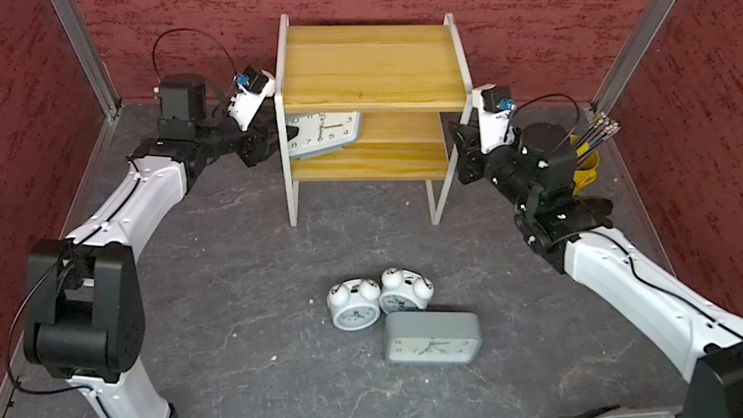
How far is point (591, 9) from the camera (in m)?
1.074
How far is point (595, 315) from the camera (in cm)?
91.2
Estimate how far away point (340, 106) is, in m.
0.769
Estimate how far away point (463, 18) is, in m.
1.084
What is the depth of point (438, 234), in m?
1.015
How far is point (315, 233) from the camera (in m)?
1.016
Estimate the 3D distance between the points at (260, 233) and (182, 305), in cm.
19.6
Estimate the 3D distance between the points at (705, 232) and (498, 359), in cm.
45.3
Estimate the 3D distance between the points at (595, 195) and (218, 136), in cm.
77.7
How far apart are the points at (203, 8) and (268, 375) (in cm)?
71.7
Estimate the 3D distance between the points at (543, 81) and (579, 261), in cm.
73.5
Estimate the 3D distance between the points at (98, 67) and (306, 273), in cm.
66.9
